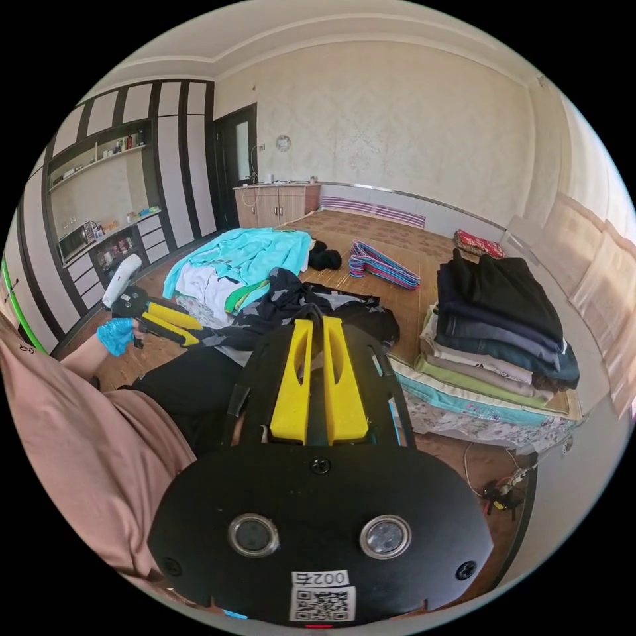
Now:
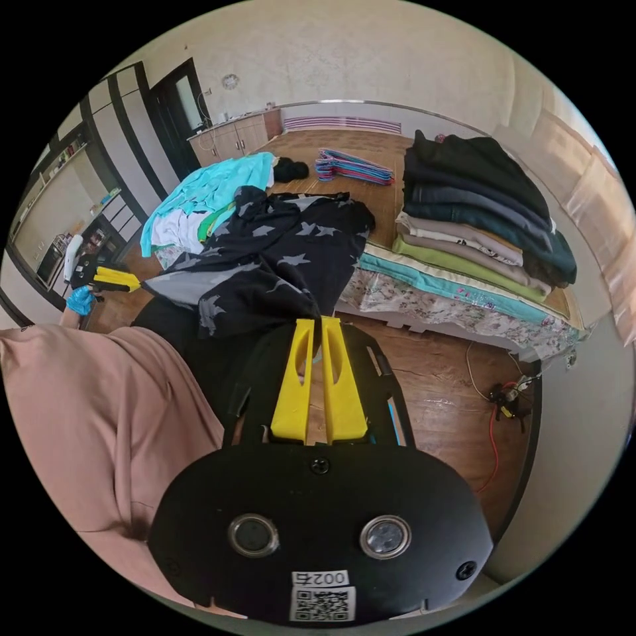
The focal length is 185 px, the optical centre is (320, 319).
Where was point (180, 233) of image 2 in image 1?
[207, 292]
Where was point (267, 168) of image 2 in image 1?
[304, 251]
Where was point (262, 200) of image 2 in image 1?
[296, 289]
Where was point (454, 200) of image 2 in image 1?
[483, 336]
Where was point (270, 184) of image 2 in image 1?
[304, 269]
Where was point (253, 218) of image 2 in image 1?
[284, 306]
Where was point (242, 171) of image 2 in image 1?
[280, 247]
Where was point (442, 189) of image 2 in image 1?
[475, 324]
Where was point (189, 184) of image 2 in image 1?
[226, 241]
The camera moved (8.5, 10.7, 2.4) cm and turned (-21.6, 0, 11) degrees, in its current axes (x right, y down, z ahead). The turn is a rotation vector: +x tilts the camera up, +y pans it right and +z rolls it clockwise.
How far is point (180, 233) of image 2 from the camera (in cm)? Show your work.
In image 1: (207, 292)
Lens distortion: too large to triangulate
Depth ≈ 68.1 cm
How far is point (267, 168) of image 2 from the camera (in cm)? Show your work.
In image 1: (304, 251)
Lens distortion: too large to triangulate
Depth ≈ 75.2 cm
